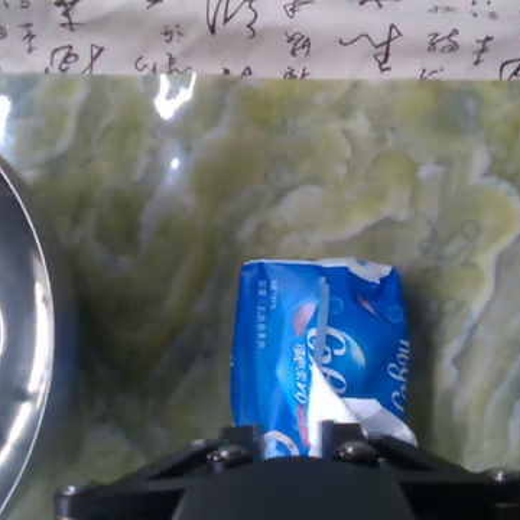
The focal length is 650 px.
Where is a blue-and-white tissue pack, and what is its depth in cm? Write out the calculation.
Location: (314, 376)
Opposite edges: (232, 360), (411, 353)
Apparent size = √((411 - 232)² + (360 - 353)²) = 179 px
Actual size ≈ 11.0 cm
Distance = focal length · actual size / apparent size = 650 · 11.0 / 179 = 39.9 cm
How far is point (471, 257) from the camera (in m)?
0.424
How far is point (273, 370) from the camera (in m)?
0.392
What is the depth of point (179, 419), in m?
0.429
